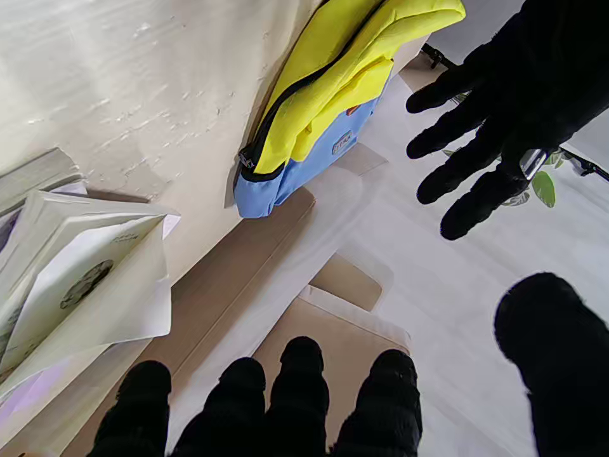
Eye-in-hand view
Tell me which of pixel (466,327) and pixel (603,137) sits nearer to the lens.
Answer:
pixel (466,327)
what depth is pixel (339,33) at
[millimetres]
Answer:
~308 mm
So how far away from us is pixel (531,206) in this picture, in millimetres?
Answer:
~909 mm
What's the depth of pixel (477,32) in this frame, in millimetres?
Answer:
~1024 mm
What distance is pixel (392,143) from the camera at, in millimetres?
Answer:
~878 mm
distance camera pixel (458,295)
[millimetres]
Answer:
~721 mm
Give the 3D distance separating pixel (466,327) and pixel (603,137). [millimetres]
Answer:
~901 mm
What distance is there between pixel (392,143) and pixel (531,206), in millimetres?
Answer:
~406 mm
